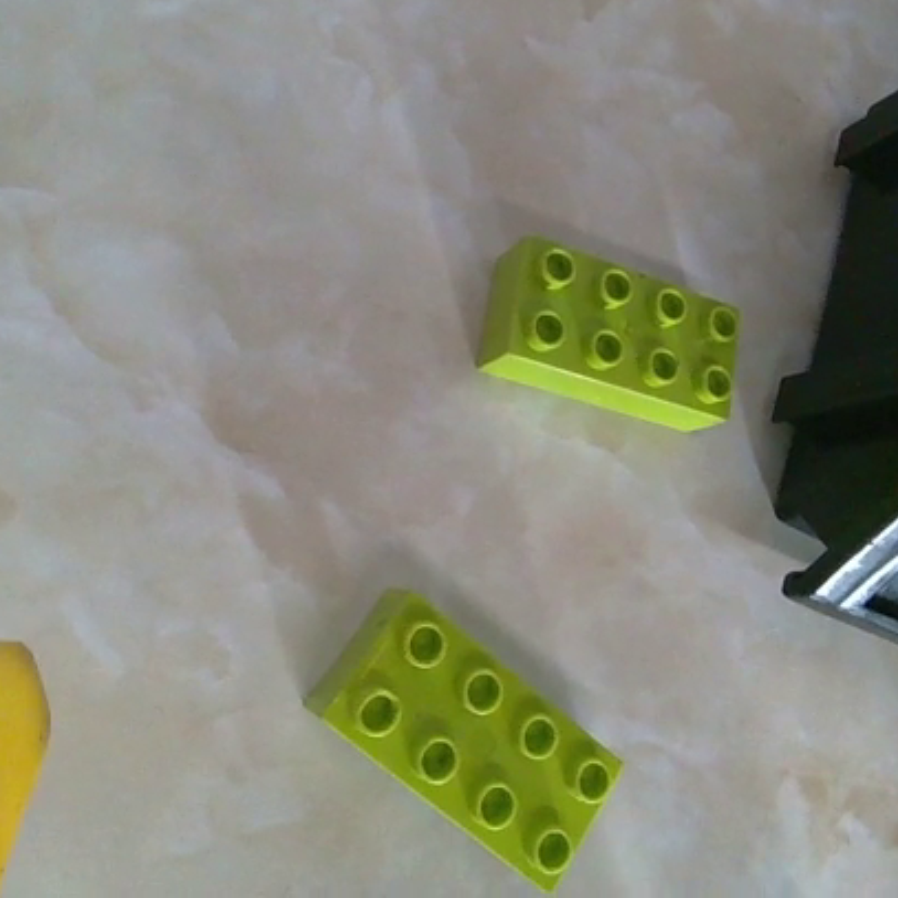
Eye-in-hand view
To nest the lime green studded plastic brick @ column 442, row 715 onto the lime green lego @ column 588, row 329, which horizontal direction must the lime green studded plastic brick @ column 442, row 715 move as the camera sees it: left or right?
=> right
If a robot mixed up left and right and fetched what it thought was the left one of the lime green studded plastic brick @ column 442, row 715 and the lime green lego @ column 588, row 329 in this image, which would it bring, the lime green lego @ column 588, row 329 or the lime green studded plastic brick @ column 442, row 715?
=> the lime green lego
